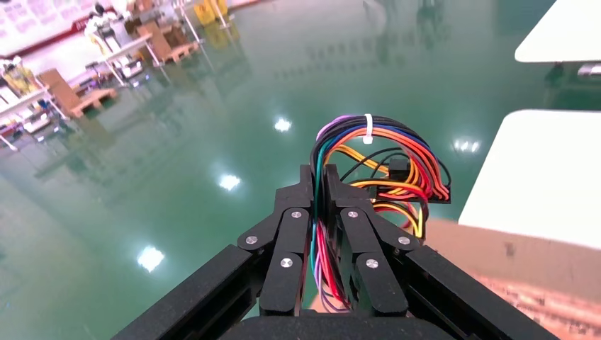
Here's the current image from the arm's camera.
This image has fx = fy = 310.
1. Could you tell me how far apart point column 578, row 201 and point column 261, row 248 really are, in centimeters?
64.5 centimeters
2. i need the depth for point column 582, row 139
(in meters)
0.610 meters
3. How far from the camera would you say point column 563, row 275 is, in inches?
8.9 inches
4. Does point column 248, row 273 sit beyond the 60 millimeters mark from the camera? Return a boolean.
true
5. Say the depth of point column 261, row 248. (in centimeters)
10.5 centimeters
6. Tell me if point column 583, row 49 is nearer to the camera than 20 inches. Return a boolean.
false
